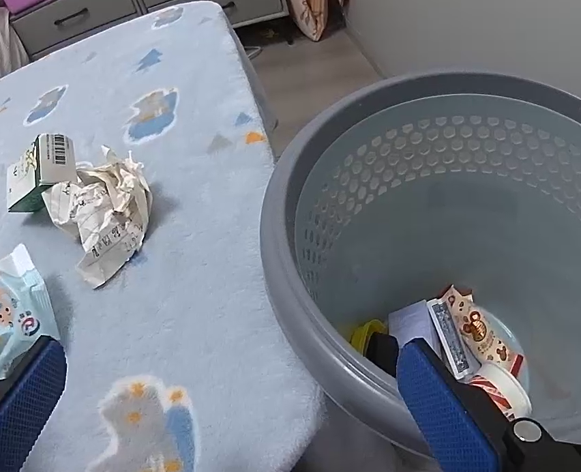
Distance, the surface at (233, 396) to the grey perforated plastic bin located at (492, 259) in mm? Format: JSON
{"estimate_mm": 295}
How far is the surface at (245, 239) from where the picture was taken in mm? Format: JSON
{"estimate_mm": 241}
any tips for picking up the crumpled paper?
Pinch it gently around the middle, since it's light and will squash or tear easily.
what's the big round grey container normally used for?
It's normally used for holding laundry, trash or other loose items.
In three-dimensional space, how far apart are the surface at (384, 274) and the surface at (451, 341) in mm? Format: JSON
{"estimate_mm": 97}
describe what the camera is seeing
A gripper's dark blue fingers frame a light blue patterned surface with crumpled paper, a small box and a light blue packet on it, next to a round grey bin with a few small items at the bottom.
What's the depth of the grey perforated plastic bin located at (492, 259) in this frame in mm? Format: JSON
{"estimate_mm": 371}
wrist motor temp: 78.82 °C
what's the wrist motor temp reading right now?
78.82 °C
